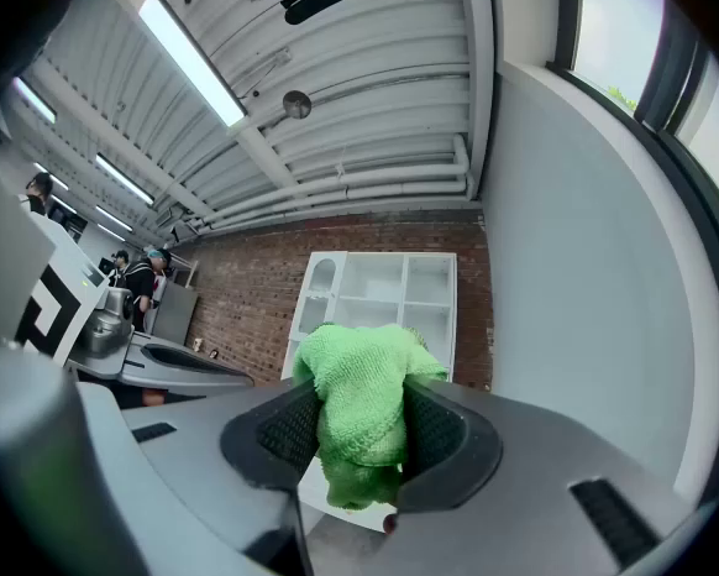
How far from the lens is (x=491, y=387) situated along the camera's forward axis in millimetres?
968

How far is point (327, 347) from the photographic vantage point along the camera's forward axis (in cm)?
9.4

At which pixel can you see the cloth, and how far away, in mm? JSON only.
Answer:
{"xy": [350, 365], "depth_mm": 85}

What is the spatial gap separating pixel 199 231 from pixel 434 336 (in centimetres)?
361.6

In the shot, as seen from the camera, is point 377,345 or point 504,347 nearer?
point 377,345

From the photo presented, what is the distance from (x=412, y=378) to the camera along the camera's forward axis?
0.301ft

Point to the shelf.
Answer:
(386, 294)

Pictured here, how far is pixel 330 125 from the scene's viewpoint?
1277mm

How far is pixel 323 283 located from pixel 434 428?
1223 millimetres

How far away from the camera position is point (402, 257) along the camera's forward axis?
1.18m

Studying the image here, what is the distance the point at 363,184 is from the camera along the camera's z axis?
147.8 centimetres

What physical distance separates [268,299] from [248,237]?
3.596ft

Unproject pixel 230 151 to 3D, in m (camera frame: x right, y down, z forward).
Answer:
(-1.421, -1.485, 1.520)

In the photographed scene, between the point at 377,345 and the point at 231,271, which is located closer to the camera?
the point at 377,345

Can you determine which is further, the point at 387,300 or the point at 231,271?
the point at 231,271

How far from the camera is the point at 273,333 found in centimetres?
159.2

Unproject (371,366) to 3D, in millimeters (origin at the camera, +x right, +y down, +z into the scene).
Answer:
(6, 38, 86)

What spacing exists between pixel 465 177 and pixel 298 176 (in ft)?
5.35

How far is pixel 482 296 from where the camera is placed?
46.54 inches
